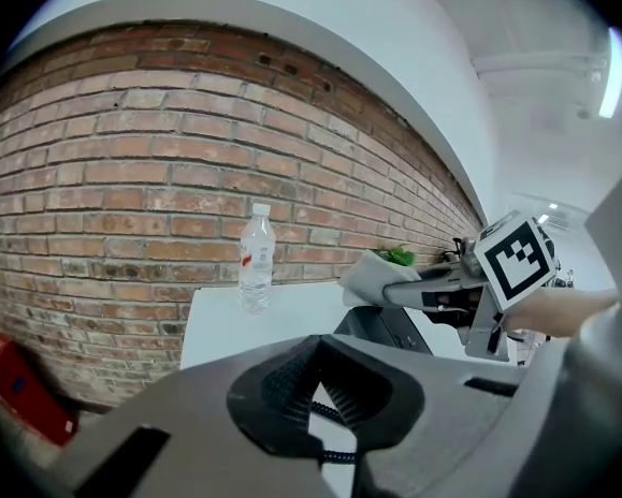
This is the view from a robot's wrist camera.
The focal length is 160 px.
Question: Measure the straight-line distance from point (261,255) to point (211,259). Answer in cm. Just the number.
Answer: 18.0

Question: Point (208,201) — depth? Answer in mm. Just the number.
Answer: 340

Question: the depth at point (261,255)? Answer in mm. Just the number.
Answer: 294

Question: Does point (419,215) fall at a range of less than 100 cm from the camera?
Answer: Yes

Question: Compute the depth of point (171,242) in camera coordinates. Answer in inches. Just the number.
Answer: 12.6

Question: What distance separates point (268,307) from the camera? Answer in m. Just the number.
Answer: 0.363

